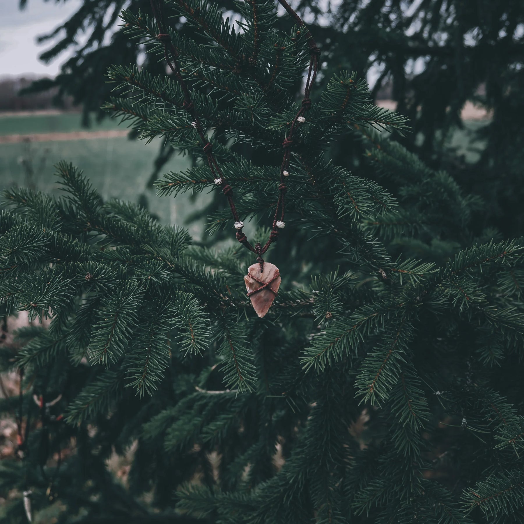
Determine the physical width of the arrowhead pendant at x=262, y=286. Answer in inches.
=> ~0.8 inches
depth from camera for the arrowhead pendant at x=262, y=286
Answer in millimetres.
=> ~342 millimetres
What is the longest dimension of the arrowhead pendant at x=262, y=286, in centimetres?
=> ~3.5 centimetres
